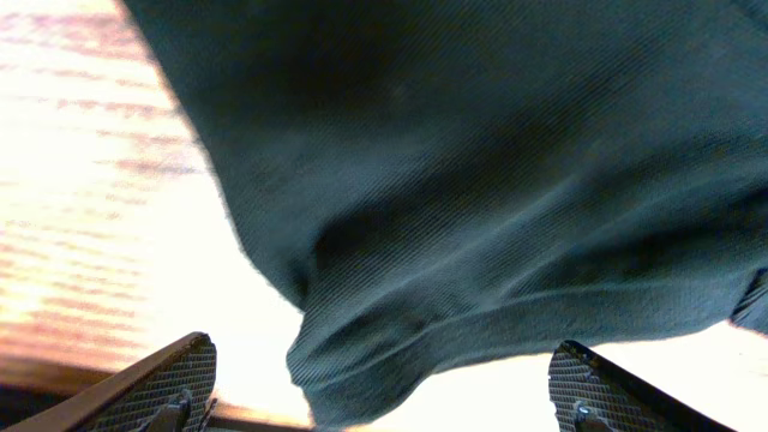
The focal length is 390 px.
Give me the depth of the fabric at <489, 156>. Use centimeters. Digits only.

8.9

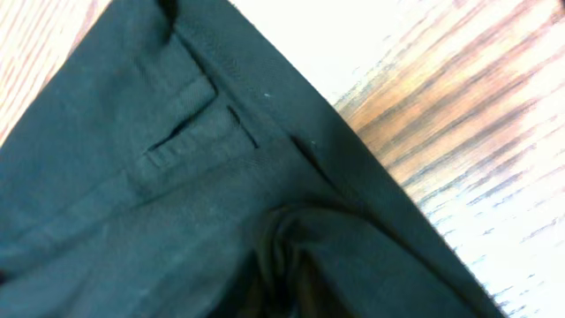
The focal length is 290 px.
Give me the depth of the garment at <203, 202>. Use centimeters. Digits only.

13.1

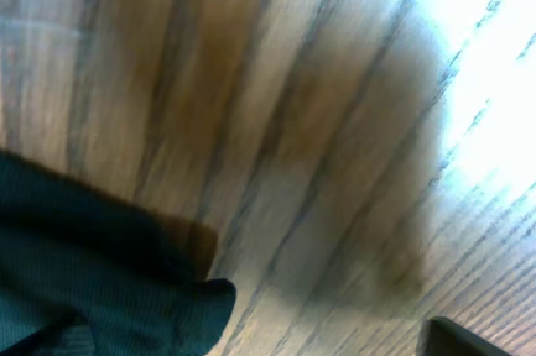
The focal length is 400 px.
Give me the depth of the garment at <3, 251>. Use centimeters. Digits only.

7.9

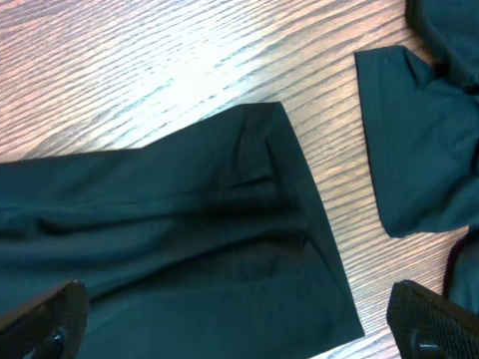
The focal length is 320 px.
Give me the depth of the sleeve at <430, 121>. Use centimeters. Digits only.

26.5

